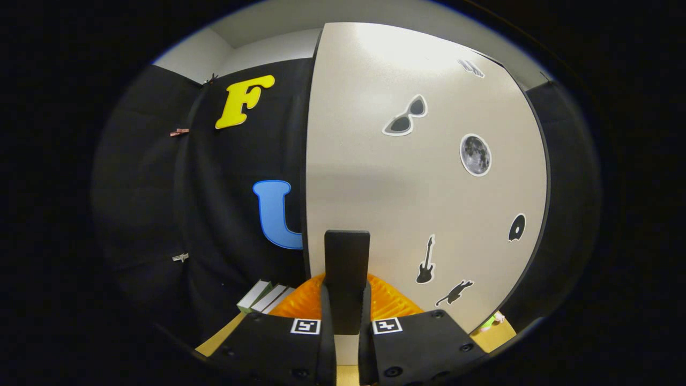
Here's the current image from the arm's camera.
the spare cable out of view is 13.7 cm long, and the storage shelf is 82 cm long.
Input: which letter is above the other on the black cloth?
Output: the f is above the u
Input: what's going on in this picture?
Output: a fisheye view shows a gripper in front of a big beige panel covered in stickers, with large colorful letters on a black cloth to the left.
Input: Does the dark upright handle located at (x=347, y=267) sit beyond the 28 cm mark from the camera?
Output: no
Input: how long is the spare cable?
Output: the spare cable is 13.7 cm long.
Input: In this image, is the moon located at (x=475, y=155) over 6.3 cm away from the camera?
Output: yes
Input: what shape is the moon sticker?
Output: it's round, like a full circle.
